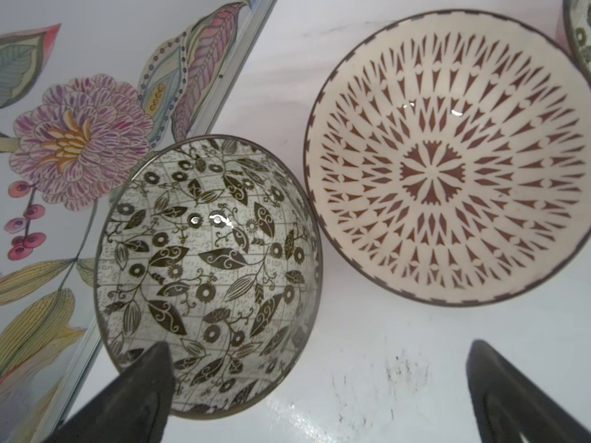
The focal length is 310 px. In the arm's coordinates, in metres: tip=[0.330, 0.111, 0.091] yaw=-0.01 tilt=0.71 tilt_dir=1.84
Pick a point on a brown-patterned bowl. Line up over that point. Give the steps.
Brown-patterned bowl: at (457, 143)
Spot straight below the gripper: (355, 313)
Gap right in the image ≈ 0.058 m
Gap up in the image ≈ 0.084 m
Image right, in the arm's axes = (cos(yaw), sin(yaw)) = (cos(-0.01), sin(-0.01)) = (1.000, -0.010)
Image up, in the arm's axes = (-sin(yaw), cos(yaw)) = (0.010, 1.000)
Move = gap right × image right + gap up × image up = 0.058 × (1.000, -0.010) + 0.084 × (0.010, 1.000) = (0.059, 0.083) m
Goal = tip + move = (0.330, 0.111) + (0.059, 0.083) = (0.389, 0.194) m
Distance to move = √(0.059² + 0.083²) = 0.102 m
Lined up to begin with (within 0.02 m)? 0.102 ≥ 0.02, so no
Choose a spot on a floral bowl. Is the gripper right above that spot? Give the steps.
Floral bowl: at (208, 269)
Spot straight below the gripper: (355, 313)
Gap right in the image ≈ -0.088 m
Gap up in the image ≈ 0.022 m
Image right, in the arm's axes = (cos(yaw), sin(yaw)) = (cos(-0.01), sin(-0.01)) = (1.000, -0.010)
Image up, in the arm's axes = (-sin(yaw), cos(yaw)) = (0.010, 1.000)
Move = gap right × image right + gap up × image up = -0.088 × (1.000, -0.010) + 0.022 × (0.010, 1.000) = (-0.088, 0.023) m
Goal = tip + move = (0.330, 0.111) + (-0.088, 0.023) = (0.242, 0.134) m
Distance to move = √((-0.088)² + 0.023²) = 0.091 m
Lined up (within 0.02 m)? 0.091 ≥ 0.02, so no
